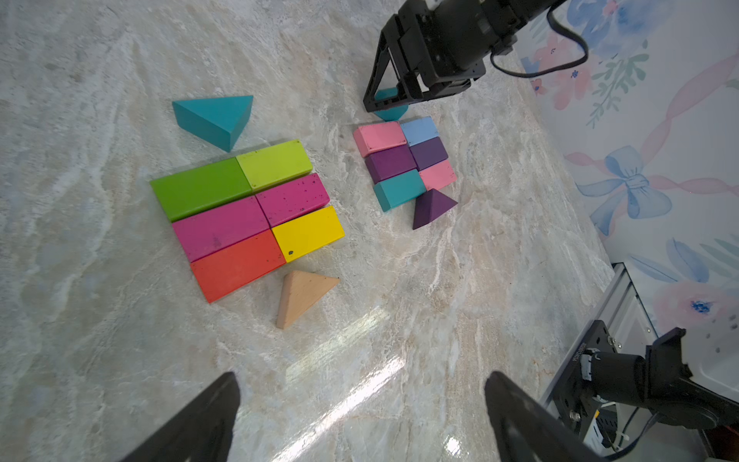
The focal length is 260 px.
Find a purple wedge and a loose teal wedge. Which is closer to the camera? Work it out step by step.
Purple wedge: at (432, 205), depth ≈ 28.9 cm
Loose teal wedge: at (215, 117), depth ≈ 19.6 cm
Depths: 19.6 < 28.9
Closer: loose teal wedge
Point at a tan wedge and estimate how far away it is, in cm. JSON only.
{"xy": [301, 293], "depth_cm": 19.8}
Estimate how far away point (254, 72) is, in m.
0.252
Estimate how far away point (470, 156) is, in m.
0.391
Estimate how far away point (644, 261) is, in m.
0.537
